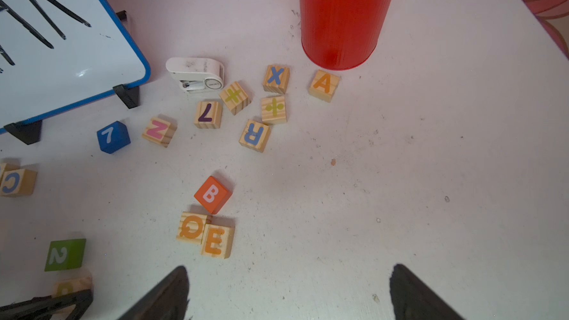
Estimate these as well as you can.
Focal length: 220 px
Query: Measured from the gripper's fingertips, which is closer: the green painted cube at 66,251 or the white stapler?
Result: the white stapler
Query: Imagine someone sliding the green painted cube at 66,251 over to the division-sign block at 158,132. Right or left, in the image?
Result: right
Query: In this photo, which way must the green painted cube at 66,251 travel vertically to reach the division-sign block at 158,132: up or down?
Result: up
